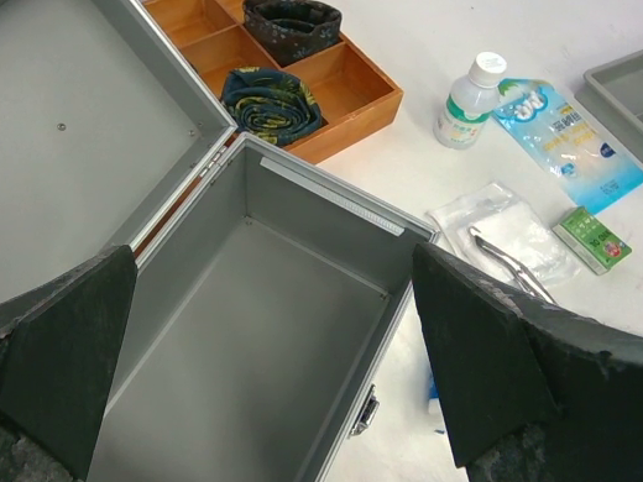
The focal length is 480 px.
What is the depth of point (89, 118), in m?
0.318
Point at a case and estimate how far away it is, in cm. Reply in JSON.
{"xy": [50, 134], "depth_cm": 30.1}
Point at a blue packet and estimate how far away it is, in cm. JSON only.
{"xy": [594, 173], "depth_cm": 48.8}
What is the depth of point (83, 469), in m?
0.109
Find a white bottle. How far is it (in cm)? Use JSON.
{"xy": [472, 100], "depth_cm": 45.3}
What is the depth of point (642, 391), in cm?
5.6
